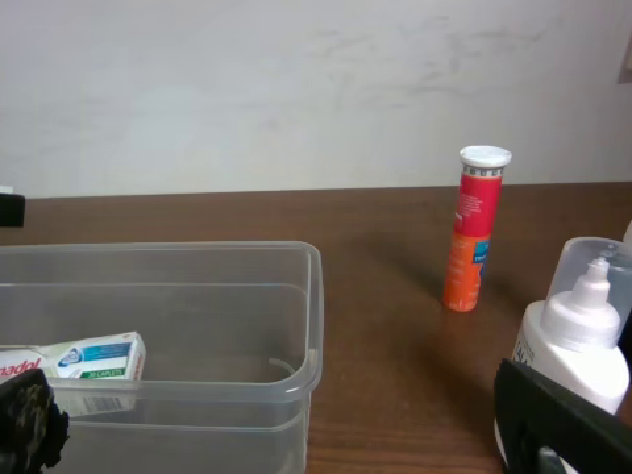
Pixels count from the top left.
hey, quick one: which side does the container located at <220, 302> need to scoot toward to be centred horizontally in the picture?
right
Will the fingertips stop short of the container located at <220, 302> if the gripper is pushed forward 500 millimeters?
no
